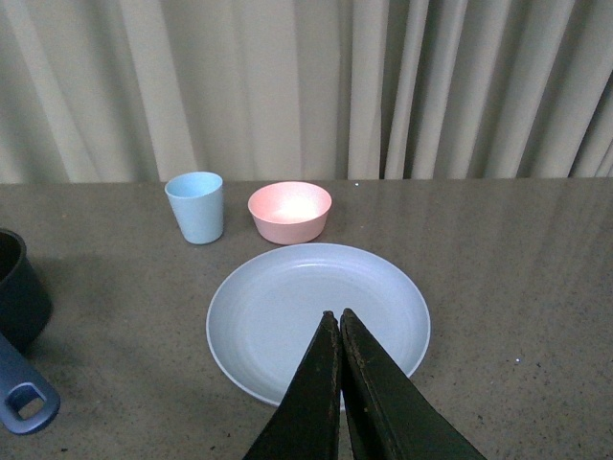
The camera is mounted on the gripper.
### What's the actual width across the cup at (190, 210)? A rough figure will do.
7 cm wide.

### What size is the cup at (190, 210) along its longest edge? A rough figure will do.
10 cm end to end.

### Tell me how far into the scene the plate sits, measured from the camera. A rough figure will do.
About 42 cm.

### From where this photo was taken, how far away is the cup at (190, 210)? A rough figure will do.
I'd say 50 cm.

